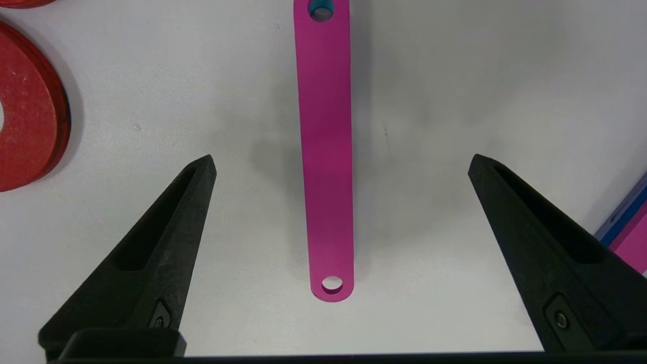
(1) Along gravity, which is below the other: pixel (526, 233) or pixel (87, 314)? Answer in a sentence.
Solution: Pixel (526, 233) is lower.
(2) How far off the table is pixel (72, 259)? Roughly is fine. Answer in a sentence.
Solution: It's 0 millimetres up.
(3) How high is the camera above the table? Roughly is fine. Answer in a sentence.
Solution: It's 138 millimetres up.
